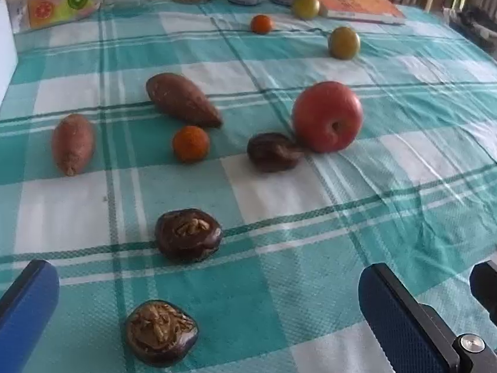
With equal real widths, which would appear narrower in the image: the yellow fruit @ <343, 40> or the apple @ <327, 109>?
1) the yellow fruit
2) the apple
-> 1
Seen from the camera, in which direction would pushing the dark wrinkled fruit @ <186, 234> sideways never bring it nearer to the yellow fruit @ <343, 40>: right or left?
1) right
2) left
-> 2
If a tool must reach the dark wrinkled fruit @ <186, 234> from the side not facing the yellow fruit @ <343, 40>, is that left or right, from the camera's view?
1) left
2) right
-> 1
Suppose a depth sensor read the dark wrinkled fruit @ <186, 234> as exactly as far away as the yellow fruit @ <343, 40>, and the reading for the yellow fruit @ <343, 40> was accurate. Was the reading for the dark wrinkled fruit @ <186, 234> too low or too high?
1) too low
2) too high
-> 2
